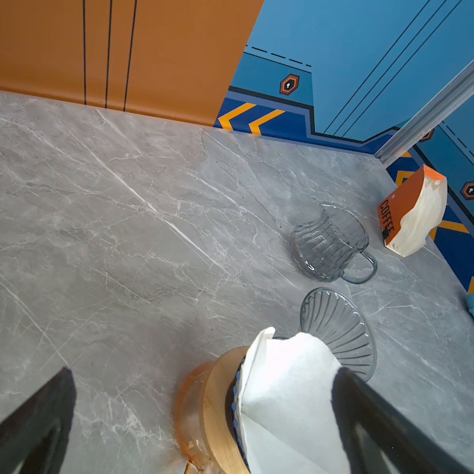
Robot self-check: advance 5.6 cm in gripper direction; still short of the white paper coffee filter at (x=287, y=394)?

yes

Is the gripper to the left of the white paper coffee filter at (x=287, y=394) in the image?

yes

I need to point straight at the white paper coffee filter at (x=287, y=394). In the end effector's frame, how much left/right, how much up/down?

7.0 cm to the right, then 12.4 cm down

